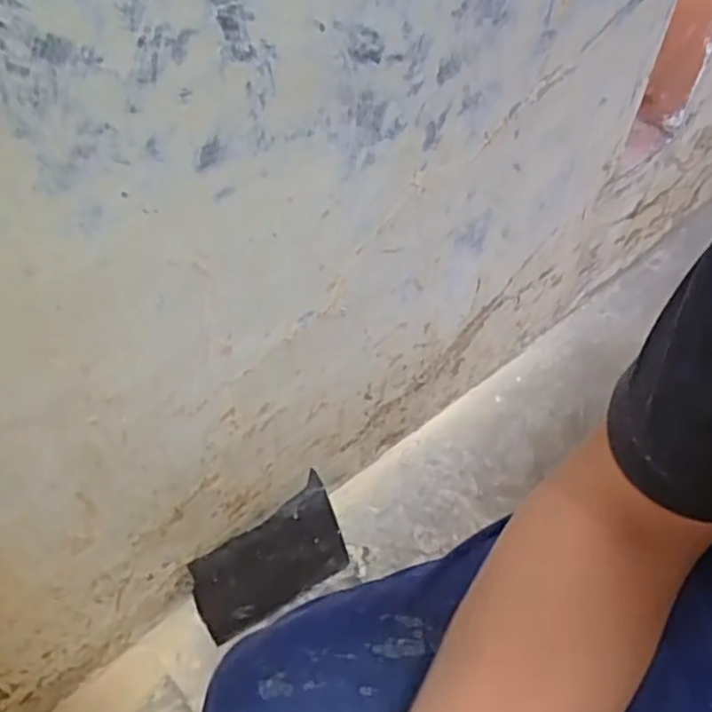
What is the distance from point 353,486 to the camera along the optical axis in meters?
0.97

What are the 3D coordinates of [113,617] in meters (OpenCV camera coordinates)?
(-0.255, 0.274, 0.744)

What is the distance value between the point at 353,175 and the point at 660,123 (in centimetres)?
64.9

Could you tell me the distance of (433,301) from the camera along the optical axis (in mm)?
810

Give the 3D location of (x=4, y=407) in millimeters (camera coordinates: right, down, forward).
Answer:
(-231, 34, 468)

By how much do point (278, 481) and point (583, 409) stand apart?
1.655 ft

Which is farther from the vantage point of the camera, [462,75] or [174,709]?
[174,709]

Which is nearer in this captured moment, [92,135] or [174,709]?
[92,135]

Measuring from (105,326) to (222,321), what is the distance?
0.10 m

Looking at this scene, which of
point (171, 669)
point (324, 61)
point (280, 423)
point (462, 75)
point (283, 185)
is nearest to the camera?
point (324, 61)

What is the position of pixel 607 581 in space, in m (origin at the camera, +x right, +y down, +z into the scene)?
(0.115, 0.103, 0.325)

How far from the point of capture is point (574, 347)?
1152 mm

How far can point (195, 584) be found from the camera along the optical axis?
31.85 inches

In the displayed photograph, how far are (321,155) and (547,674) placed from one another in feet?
1.24

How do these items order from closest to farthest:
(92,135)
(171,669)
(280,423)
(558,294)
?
(92,135) → (280,423) → (171,669) → (558,294)

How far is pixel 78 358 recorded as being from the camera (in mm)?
482

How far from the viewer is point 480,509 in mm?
973

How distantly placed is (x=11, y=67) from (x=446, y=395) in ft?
2.51

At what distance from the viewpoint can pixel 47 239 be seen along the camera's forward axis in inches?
16.07

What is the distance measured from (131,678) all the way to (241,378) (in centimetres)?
42.2

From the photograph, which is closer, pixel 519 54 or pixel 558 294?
pixel 519 54

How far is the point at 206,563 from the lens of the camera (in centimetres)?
80.8

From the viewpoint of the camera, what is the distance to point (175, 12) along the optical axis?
0.38 meters
